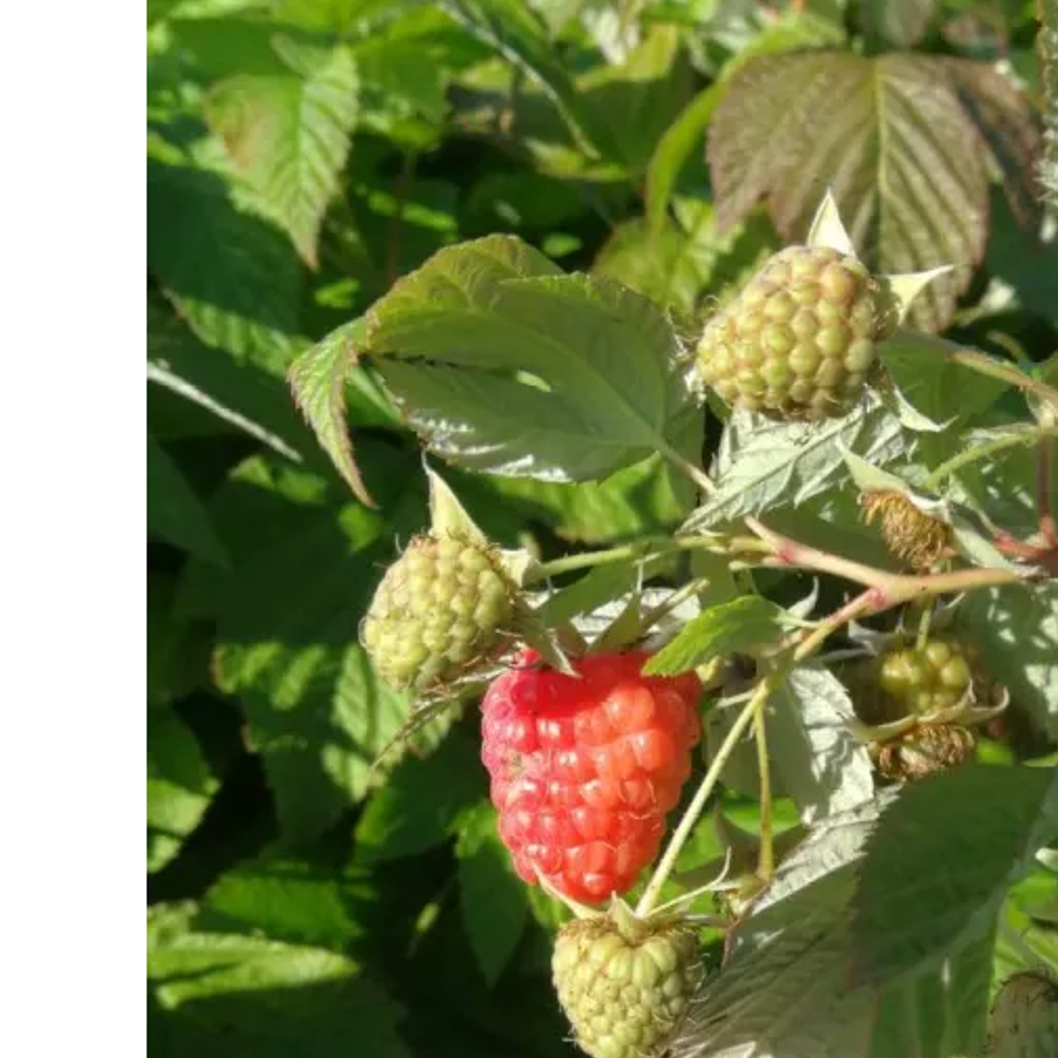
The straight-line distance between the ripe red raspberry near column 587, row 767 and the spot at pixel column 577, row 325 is 44 mm.
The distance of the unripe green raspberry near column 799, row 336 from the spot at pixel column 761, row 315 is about 4 mm.
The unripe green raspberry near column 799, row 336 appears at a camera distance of 271 mm.
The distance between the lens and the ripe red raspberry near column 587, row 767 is 291 mm.
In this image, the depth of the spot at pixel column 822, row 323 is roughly 272 mm.
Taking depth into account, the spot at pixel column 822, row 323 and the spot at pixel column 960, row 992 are 78 mm apart.
